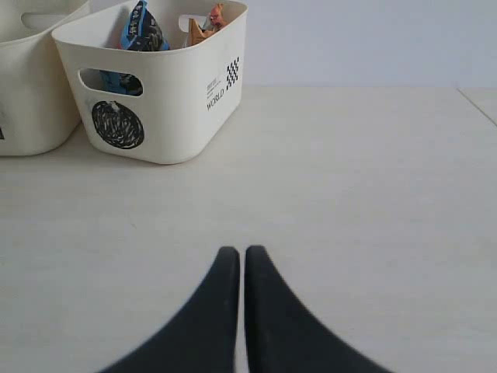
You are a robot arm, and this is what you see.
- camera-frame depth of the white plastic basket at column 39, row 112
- Roughly 45.3 cm.
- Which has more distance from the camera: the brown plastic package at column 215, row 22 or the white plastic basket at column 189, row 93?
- The brown plastic package is more distant.
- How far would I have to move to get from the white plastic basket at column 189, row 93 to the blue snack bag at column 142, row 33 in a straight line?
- I'd say 14.2 cm.
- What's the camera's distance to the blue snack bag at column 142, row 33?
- I'd say 49.7 cm.
